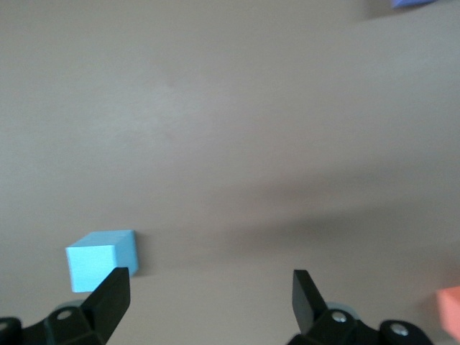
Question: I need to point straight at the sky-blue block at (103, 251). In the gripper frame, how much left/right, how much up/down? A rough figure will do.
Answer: 15 cm left / 6 cm down.

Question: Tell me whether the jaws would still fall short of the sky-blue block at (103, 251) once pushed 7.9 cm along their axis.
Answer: Yes.

